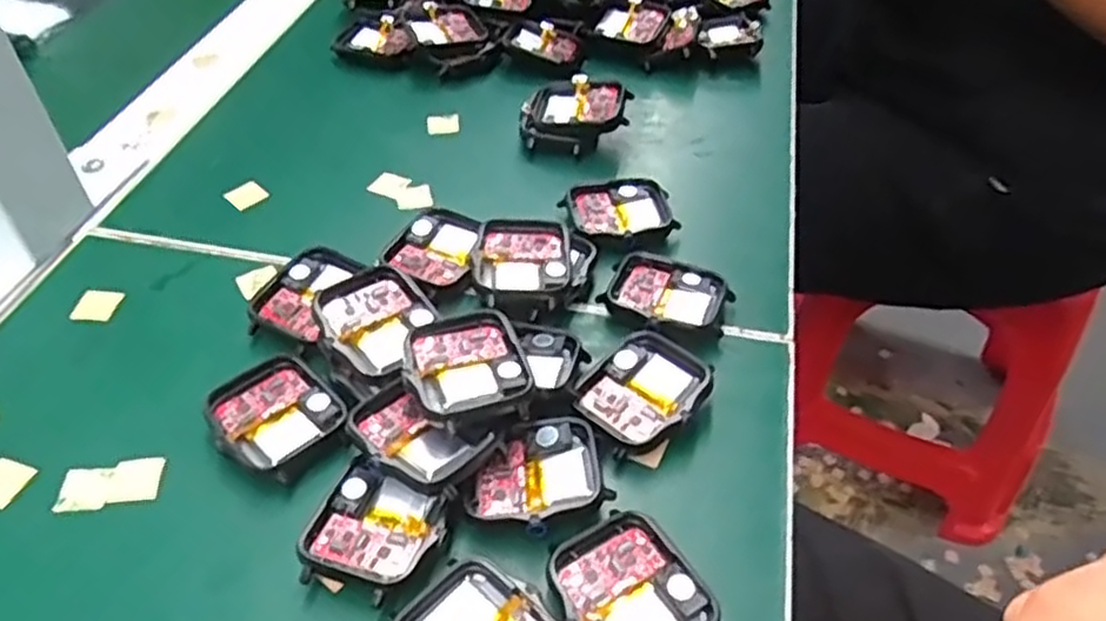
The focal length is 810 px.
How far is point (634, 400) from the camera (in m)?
0.272
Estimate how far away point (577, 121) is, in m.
0.384
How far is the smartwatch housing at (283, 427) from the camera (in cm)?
27.2
